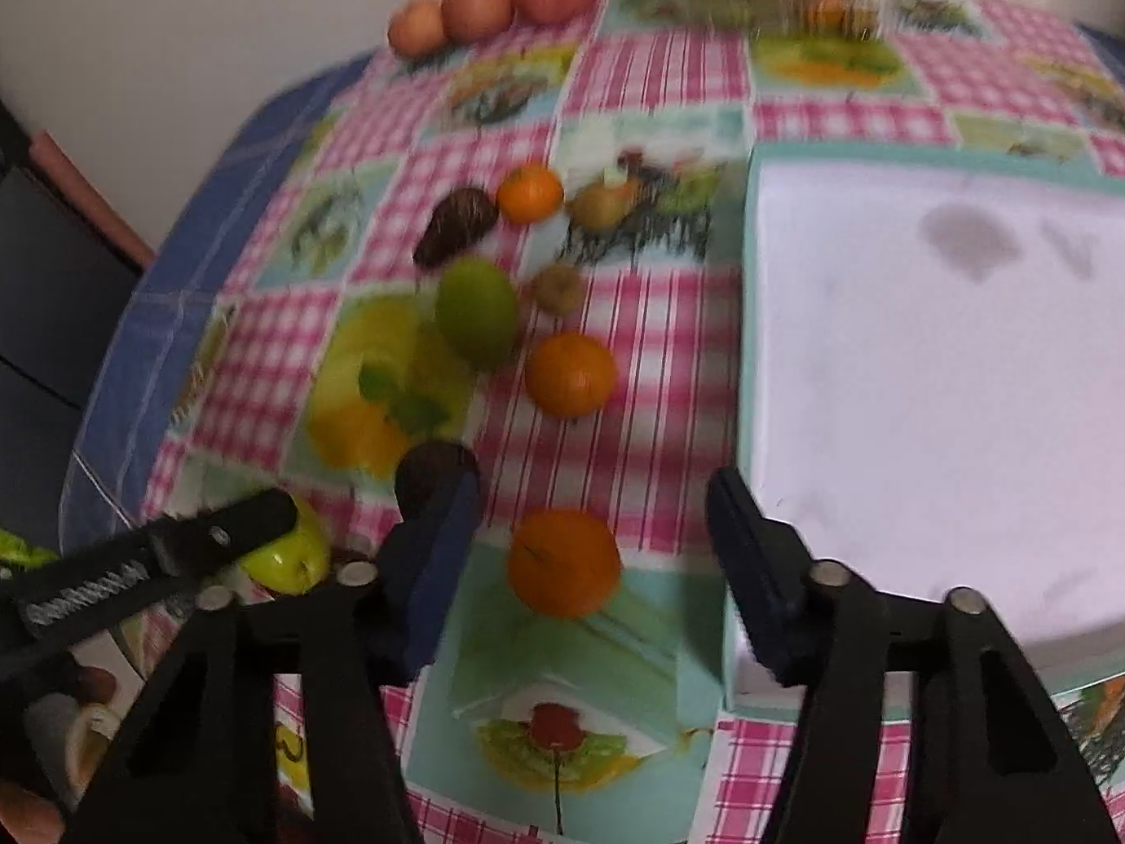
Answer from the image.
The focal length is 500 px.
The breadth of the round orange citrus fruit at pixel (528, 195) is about 0.035 meters.
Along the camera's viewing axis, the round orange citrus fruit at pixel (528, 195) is 0.247 meters out.
